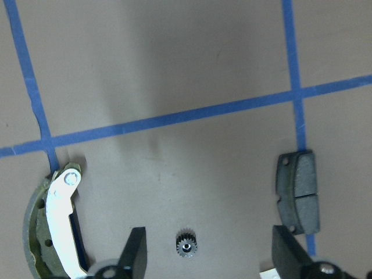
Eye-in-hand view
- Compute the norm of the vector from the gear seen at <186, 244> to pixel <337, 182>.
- 16.9 cm
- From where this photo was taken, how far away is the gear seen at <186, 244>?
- 27.4 cm
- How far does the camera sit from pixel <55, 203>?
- 24.3 cm
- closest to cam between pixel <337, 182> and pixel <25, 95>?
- Pixel <25, 95>
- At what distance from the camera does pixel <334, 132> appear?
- 27.2 cm
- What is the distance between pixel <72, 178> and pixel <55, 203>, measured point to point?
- 2.6 cm
